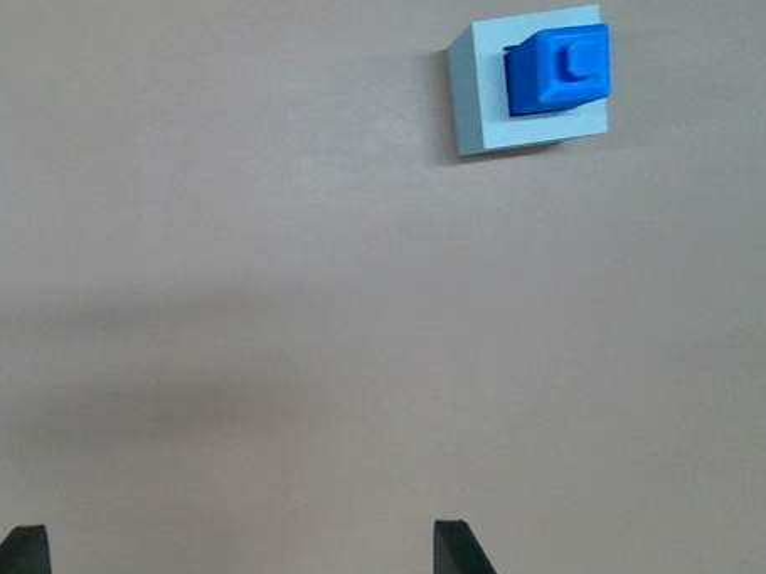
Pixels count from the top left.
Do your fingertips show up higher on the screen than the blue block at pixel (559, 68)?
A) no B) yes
A)
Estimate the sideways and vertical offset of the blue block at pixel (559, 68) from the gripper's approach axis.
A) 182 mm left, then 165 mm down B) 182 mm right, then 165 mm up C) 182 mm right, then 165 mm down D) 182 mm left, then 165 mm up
B)
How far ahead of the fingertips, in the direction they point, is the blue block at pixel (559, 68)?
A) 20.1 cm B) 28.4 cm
B)
